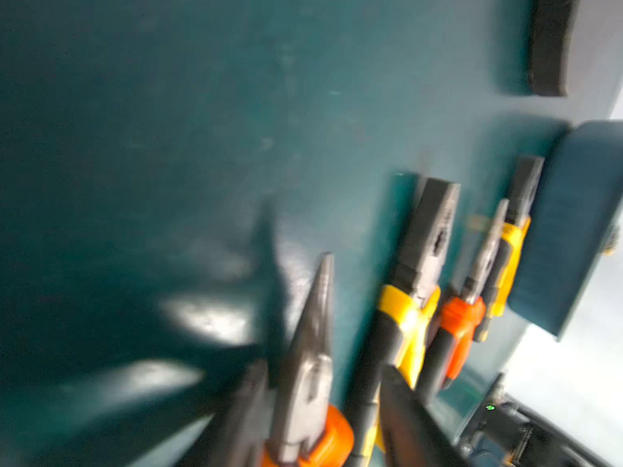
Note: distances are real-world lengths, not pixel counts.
range the spot at pixel <162, 200> to the spot at pixel <229, 122> - 23 mm
range to the spot at pixel <229, 122> - 65 mm
the spot at pixel <444, 356> distance from viewpoint - 202 mm
depth at the spot at pixel <162, 200> - 62 mm
range delta the spot at pixel <329, 424> minus the spot at pixel <181, 226> - 41 mm
